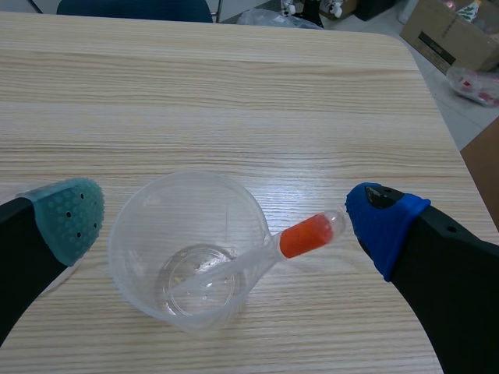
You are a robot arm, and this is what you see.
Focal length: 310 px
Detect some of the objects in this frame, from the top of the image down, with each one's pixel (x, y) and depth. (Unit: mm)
- clear plastic bag: [253, 16], 1448 mm
- cardboard box: [443, 37], 1540 mm
- clear plastic bag: [483, 88], 1441 mm

